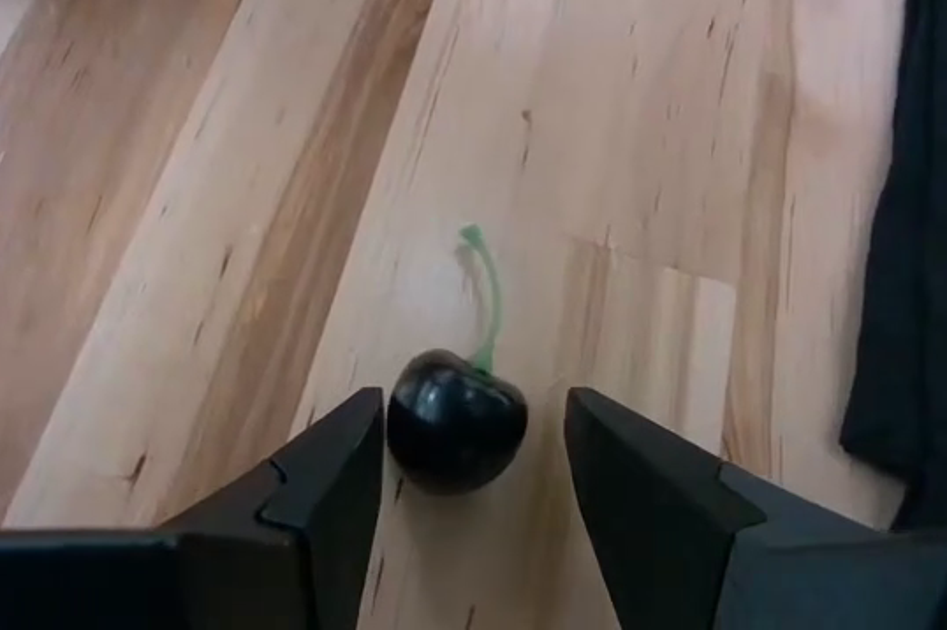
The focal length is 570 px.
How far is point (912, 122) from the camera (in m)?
0.151
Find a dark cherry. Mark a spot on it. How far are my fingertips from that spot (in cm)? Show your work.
Where the fingertips would meet: pixel (485, 418), depth ≈ 11.0 cm
Dark cherry: pixel (458, 409), depth ≈ 10.0 cm
Ahead = object depth - fingertip depth = 10.0 - 11.0 = -1.0 cm
Right of the fingertips ≈ -0.6 cm
Down from the fingertips ≈ -0.3 cm
Distance = sqrt(ahead^2 + right^2 + down^2) = sqrt((-1.0)^2 + (-0.6)^2 + (-0.3)^2) = 1.2 cm
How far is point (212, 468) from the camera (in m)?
0.111
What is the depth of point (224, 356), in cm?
11.7
